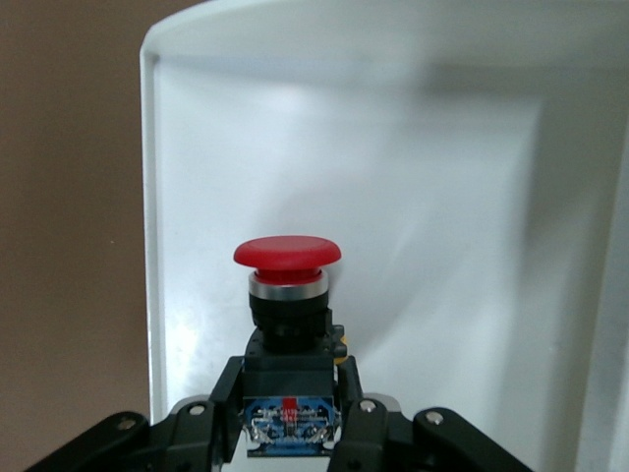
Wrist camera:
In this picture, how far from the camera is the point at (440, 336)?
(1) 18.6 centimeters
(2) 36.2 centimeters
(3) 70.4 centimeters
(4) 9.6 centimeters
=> 1
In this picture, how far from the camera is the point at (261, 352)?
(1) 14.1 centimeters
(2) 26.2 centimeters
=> 1
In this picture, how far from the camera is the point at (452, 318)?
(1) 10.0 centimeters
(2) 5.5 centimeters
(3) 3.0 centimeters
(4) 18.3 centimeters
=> 4
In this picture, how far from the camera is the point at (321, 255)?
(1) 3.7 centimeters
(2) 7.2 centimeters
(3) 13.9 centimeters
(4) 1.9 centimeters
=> 3
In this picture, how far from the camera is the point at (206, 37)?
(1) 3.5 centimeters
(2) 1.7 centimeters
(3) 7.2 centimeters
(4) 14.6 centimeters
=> 4
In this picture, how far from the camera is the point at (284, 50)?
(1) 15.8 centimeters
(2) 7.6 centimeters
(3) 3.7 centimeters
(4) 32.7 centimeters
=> 1
